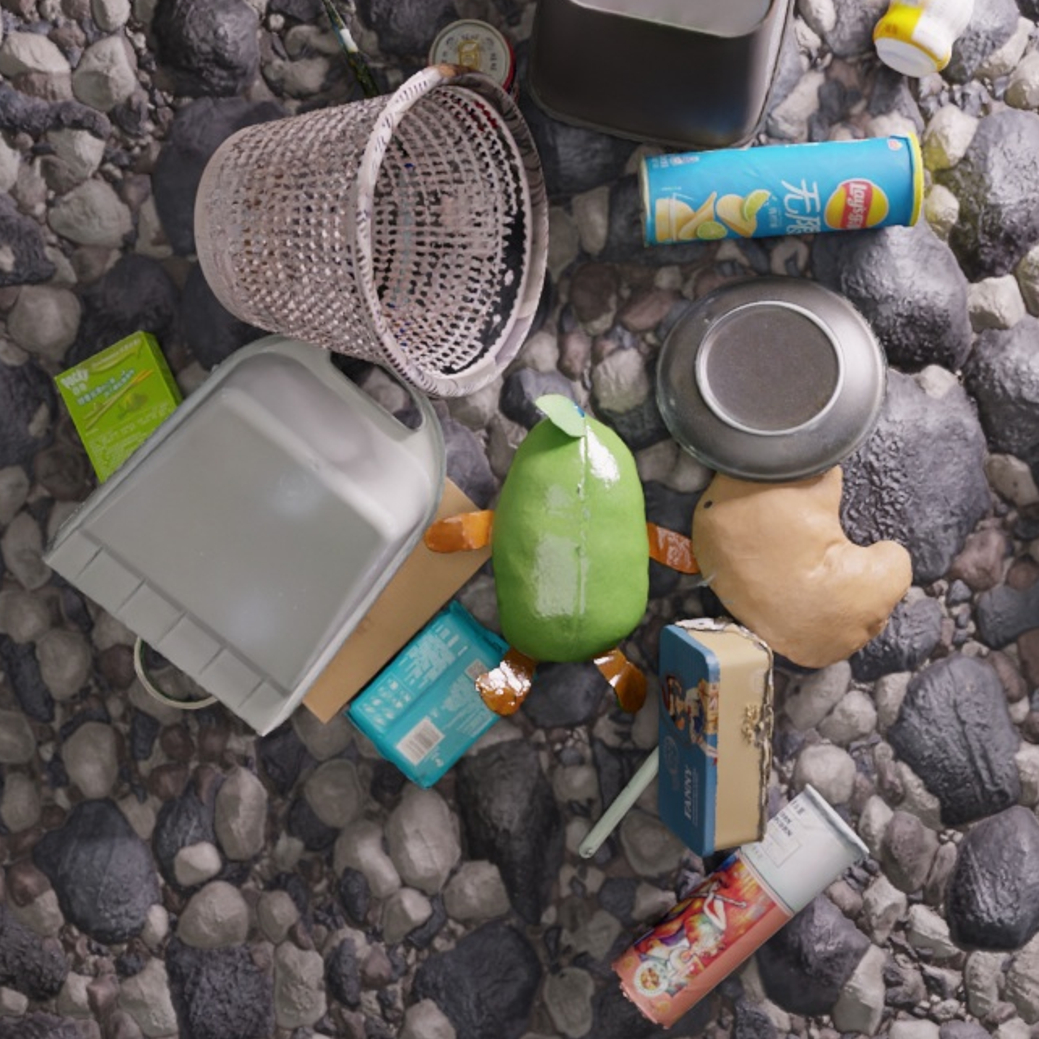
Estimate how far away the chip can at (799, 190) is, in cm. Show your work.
Edge pixels: (641, 199), (923, 178)
Actual size across the line of sight ≈ 21.8 cm
Size in pixels = √((923 - 641)² + (199 - 178)²) = 283 px
Focal length ≈ 1490 px
Distance from the camera = focal length · actual size / size in pixels = 1490 · 21.8 / 283 = 114.8 cm
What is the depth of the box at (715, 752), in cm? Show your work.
Edge pixels: (713, 619), (710, 855)
Actual size across the line of sight ≈ 18.2 cm
Size in pixels = √((713 - 710)² + (855 - 619)²) = 236 px
Distance from the camera = focal length · actual size / size in pixels = 1490 · 18.2 / 236 = 114.9 cm
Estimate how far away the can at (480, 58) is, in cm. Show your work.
Edge pixels: (434, 37), (515, 72)
Actual size across the line of sight ≈ 6.7 cm
Size in pixels = √((515 - 434)² + (72 - 37)²) = 88 px
Distance from the camera = focal length · actual size / size in pixels = 1490 · 6.7 / 88 = 113.4 cm
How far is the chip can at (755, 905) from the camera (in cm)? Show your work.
Edge pixels: (630, 1001), (841, 816)
Actual size across the line of sight ≈ 22.1 cm
Size in pixels = √((841 - 630)² + (1001 - 816)²) = 281 px
Distance from the camera = focal length · actual size / size in pixels = 1490 · 22.1 / 281 = 117.2 cm
